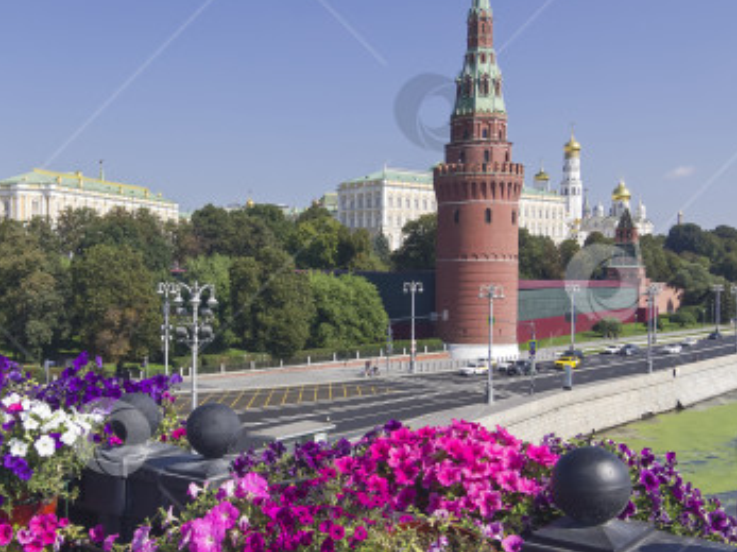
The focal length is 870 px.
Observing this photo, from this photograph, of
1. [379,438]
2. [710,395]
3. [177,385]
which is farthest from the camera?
[710,395]

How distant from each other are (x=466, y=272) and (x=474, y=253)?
57.2 inches

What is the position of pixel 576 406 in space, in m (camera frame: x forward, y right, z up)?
(39.73, 8.83, -5.76)

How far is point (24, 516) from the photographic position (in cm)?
368

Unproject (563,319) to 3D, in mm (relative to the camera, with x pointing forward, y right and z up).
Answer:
(78370, 16304, -3873)

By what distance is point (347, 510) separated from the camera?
2.85 meters

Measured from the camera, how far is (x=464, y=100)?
6488 centimetres

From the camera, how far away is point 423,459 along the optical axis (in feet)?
10.7

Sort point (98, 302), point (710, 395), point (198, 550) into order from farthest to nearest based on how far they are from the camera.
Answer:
point (710, 395), point (98, 302), point (198, 550)

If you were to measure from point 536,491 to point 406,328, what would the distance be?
63706mm

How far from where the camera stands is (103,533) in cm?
381

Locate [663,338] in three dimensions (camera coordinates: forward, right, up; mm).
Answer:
(81668, 25395, -5677)

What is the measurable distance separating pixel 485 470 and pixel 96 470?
5.67ft

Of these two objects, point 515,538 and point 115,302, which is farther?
point 115,302

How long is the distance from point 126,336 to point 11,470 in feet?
145

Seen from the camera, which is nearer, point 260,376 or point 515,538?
point 515,538

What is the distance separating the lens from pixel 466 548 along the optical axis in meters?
2.76

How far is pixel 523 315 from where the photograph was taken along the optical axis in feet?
236

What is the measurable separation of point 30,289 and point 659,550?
154 feet

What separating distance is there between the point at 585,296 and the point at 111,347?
47.5 metres

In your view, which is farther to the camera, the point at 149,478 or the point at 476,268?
the point at 476,268

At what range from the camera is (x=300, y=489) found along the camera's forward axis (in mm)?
3006

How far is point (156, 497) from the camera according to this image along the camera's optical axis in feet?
11.9
